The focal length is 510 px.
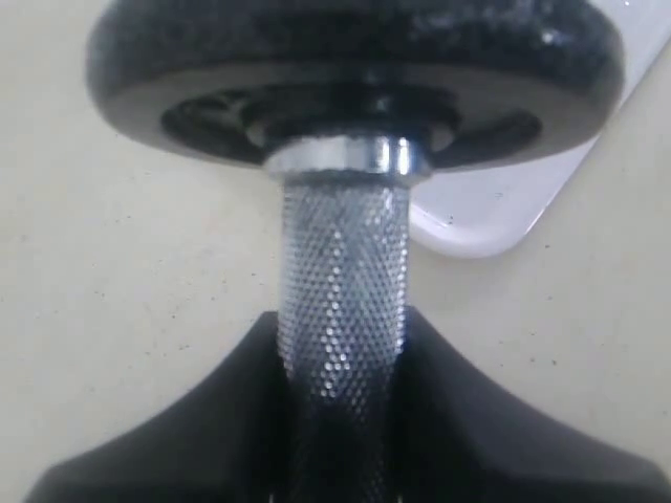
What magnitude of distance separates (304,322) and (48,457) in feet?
0.46

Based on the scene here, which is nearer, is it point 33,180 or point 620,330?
point 620,330

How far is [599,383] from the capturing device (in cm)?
16.4

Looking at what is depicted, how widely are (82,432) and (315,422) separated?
12.7 centimetres

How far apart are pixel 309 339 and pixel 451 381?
2.6 cm

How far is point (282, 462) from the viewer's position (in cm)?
9.6

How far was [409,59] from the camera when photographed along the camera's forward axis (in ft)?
0.21

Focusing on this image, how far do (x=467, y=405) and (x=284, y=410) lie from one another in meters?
0.04

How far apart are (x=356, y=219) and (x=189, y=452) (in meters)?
0.04

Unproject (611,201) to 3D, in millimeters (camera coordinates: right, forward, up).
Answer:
(103, 193, 10)

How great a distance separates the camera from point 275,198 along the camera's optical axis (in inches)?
8.56

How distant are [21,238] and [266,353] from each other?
0.594 ft

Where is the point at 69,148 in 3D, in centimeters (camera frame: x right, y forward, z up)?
(-12.7, 25.1, 3.9)

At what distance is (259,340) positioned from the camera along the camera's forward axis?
101mm

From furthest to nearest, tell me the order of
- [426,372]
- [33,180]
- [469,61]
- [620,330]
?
[33,180] > [620,330] > [426,372] > [469,61]

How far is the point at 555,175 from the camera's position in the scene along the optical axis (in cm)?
19.8

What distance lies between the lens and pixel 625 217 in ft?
0.62

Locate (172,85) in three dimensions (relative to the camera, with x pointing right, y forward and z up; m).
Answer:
(-0.023, 0.073, 0.020)

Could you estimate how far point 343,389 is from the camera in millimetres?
91

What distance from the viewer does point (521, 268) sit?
0.608 ft

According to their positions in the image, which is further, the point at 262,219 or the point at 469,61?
the point at 262,219

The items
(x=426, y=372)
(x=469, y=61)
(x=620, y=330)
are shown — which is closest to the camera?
(x=469, y=61)
